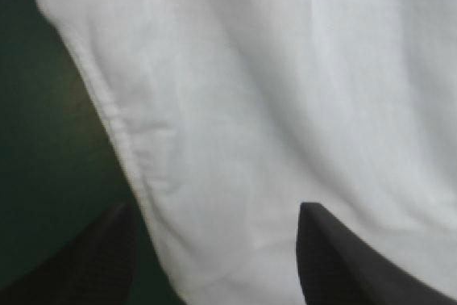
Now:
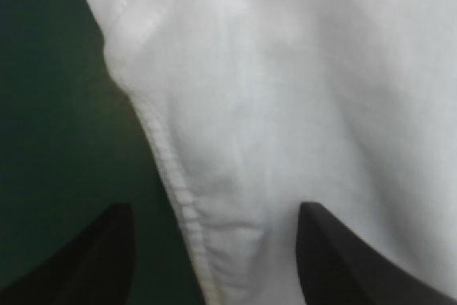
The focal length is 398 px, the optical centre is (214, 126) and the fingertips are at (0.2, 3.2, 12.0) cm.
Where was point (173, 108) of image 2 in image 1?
[93, 31]
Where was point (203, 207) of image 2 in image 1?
[126, 117]
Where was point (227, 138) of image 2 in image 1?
[138, 52]
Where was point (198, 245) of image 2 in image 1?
[127, 152]
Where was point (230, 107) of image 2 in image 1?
[138, 26]
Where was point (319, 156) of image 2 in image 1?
[214, 65]
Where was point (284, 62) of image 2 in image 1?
out of view
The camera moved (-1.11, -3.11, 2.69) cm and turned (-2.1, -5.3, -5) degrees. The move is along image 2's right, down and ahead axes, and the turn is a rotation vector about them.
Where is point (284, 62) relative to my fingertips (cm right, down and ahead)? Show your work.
In image 1: out of view, so can't triangulate
Depth by eye: about 10.9 cm
Right of the camera = (x - centre x) * depth / focal length = (284 - 214) * 10.9 / 398 = 1.9 cm
Down from the camera = (y - centre y) * depth / focal length = (62 - 126) * 10.9 / 398 = -1.8 cm
From the fingertips = (right, down, depth) - fingertips = (1.9, -1.8, 10.9) - (0.2, 3.2, 12.0) = (1.7, -5.0, -1.1) cm
Between the fingers? no
